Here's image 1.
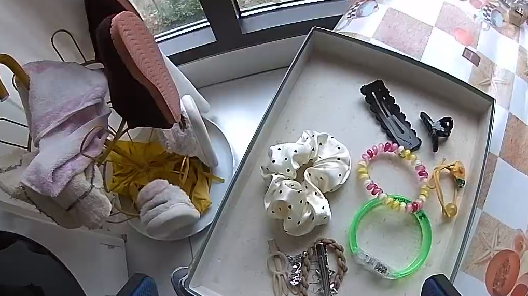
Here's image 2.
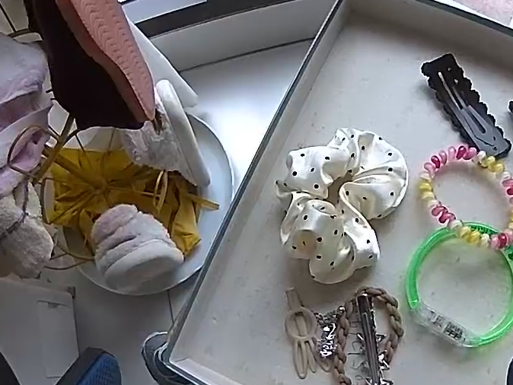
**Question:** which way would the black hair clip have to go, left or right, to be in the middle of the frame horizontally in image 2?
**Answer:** left

